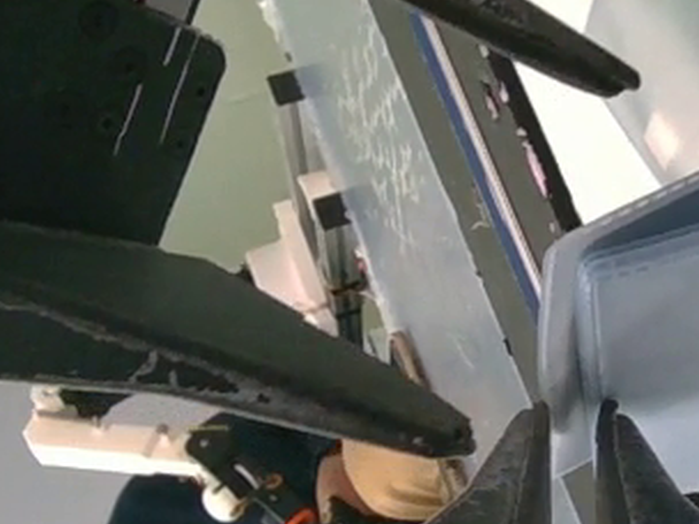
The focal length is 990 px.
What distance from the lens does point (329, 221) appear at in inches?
33.94

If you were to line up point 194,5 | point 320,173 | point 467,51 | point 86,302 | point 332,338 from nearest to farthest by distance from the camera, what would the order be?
1. point 86,302
2. point 332,338
3. point 194,5
4. point 467,51
5. point 320,173

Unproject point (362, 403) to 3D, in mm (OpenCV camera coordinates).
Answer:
(2, 20, 140)

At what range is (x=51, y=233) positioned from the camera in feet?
0.54

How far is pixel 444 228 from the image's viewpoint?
0.47 m

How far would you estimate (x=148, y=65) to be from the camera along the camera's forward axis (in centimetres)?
18.0

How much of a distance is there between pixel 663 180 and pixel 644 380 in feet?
0.21

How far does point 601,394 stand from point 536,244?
0.702 feet

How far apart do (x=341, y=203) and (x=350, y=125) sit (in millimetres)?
205

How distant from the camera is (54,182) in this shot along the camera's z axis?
0.18 meters

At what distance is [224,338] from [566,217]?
0.605 ft

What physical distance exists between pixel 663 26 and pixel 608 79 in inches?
1.55

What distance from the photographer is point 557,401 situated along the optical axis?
13.6 centimetres

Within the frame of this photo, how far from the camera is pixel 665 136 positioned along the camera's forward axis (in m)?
0.18

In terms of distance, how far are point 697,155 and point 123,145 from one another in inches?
3.90

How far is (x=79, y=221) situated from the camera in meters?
0.18

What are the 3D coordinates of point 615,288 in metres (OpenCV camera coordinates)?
(0.032, 0.003, 0.118)

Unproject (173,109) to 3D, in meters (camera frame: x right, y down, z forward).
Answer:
(-0.029, -0.026, 0.186)

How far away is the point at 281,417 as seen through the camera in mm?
141

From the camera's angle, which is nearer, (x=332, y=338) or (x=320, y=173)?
(x=332, y=338)

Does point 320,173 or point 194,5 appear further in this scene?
point 320,173

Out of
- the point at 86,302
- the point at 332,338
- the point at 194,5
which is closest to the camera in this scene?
the point at 86,302
